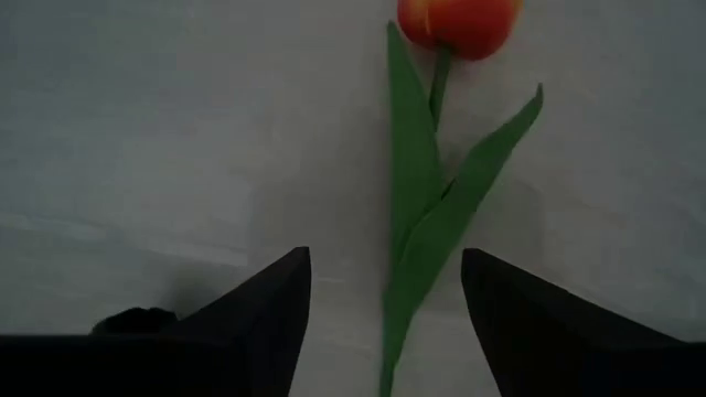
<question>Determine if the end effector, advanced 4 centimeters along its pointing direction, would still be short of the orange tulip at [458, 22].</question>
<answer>Nope</answer>
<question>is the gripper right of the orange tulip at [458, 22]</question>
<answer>Nope</answer>
